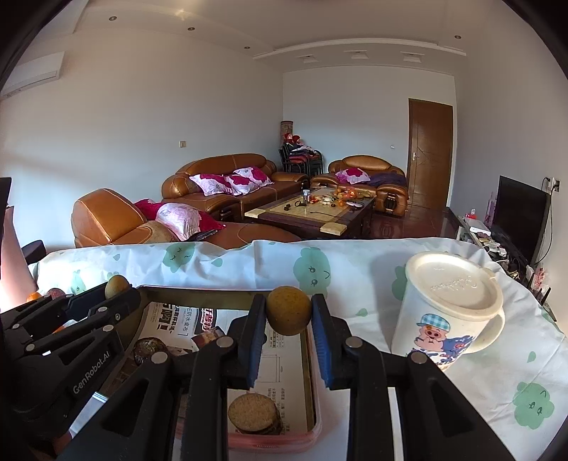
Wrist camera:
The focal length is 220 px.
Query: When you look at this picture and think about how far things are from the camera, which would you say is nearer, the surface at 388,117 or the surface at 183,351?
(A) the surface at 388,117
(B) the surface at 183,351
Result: B
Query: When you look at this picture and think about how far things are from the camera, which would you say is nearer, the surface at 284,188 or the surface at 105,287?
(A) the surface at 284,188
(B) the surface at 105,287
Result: B
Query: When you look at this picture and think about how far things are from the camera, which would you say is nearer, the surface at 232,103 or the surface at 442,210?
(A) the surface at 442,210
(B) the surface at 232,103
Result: B
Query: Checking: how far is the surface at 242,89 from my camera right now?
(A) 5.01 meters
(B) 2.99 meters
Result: B
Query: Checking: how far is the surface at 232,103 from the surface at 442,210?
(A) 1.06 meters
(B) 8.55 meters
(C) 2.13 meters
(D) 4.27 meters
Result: D
